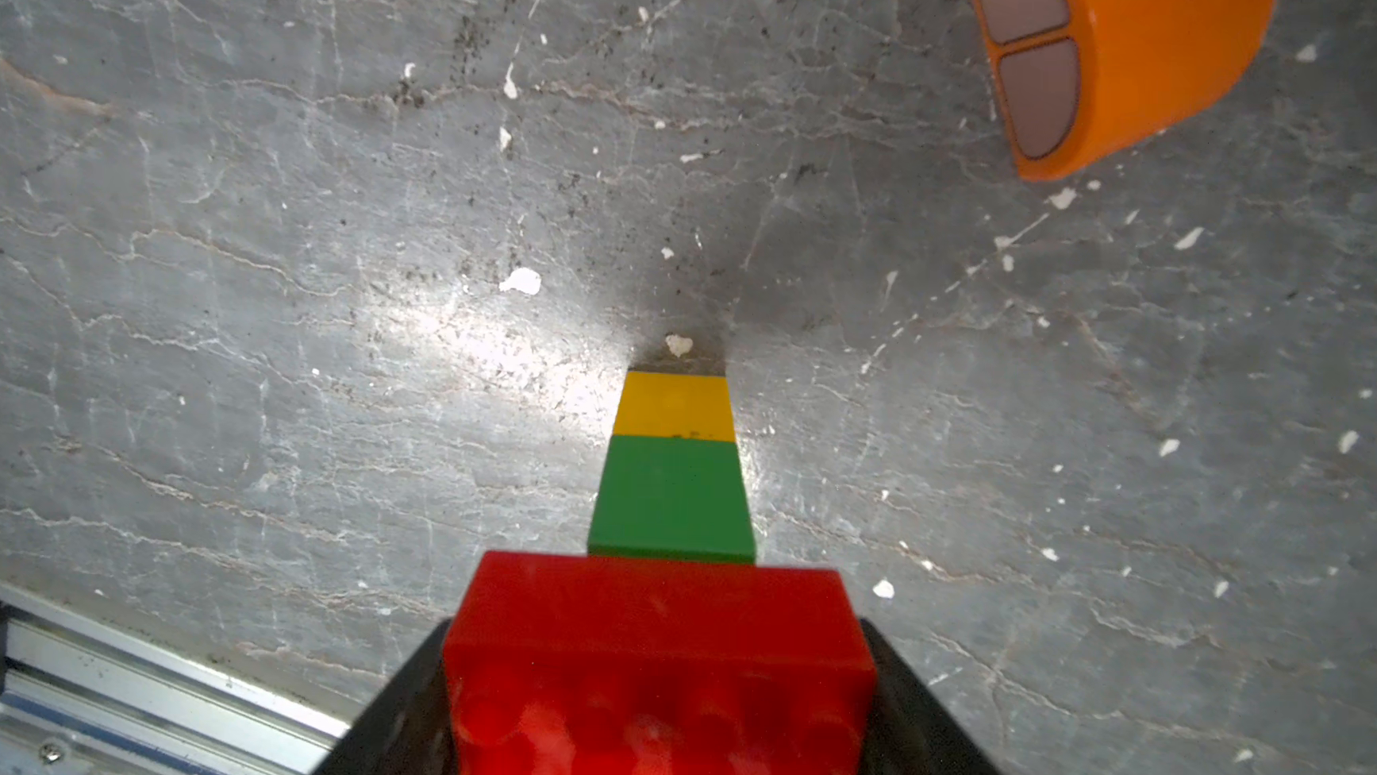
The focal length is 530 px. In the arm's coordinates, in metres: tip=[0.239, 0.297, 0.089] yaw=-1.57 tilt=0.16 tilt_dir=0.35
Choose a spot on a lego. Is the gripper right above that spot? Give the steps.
Lego: at (648, 684)
Spot straight below the gripper: (663, 645)
Gap right in the picture ≈ -0.001 m
Gap up in the picture ≈ 0.009 m (as if seen from straight overhead; perspective puts the point's pixel below the landing spot)
Picture right, in the arm's axes = (cos(yaw), sin(yaw)) = (cos(-1.57), sin(-1.57)) = (0.001, -1.000)
Picture up, in the arm's axes = (-sin(yaw), cos(yaw)) = (1.000, 0.001)
Move = gap right * picture right + gap up * picture up = -0.001 * (0.001, -1.000) + 0.009 * (1.000, 0.001) = (0.009, 0.001) m
New position = tip + move = (0.239, 0.297) + (0.009, 0.001) = (0.248, 0.298) m
Distance to move = sqrt(0.009^2 + 0.001^2) = 0.009 m
Lined up (within 0.02 m)? 0.009 < 0.02, so yes
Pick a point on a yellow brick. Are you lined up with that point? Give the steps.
Yellow brick: at (669, 406)
Spot straight below the gripper: (663, 645)
Gap right in the picture ≈ -0.002 m
Gap up in the picture ≈ 0.016 m
Picture right, in the arm's axes = (cos(yaw), sin(yaw)) = (cos(-1.57), sin(-1.57)) = (0.001, -1.000)
Picture up, in the arm's axes = (-sin(yaw), cos(yaw)) = (1.000, 0.001)
Move = gap right * picture right + gap up * picture up = -0.002 * (0.001, -1.000) + 0.016 * (1.000, 0.001) = (0.016, 0.002) m
New position = tip + move = (0.239, 0.297) + (0.016, 0.002) = (0.255, 0.299) m
Distance to move = sqrt(0.016^2 + 0.002^2) = 0.016 m
Lined up (within 0.02 m)? 0.016 < 0.02, so yes
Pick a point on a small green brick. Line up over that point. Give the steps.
Small green brick: at (669, 509)
Spot straight below the gripper: (663, 645)
Gap right in the picture ≈ 0.000 m
Gap up in the picture ≈ 0.013 m
Picture right, in the arm's axes = (cos(yaw), sin(yaw)) = (cos(-1.57), sin(-1.57)) = (0.001, -1.000)
Picture up, in the arm's axes = (-sin(yaw), cos(yaw)) = (1.000, 0.001)
Move = gap right * picture right + gap up * picture up = 0.000 * (0.001, -1.000) + 0.013 * (1.000, 0.001) = (0.013, 0.000) m
New position = tip + move = (0.239, 0.297) + (0.013, 0.000) = (0.252, 0.297) m
Distance to move = sqrt(0.013^2 + 0.000^2) = 0.013 m
Lined up already (within 0.02 m)? 0.013 < 0.02, so yes
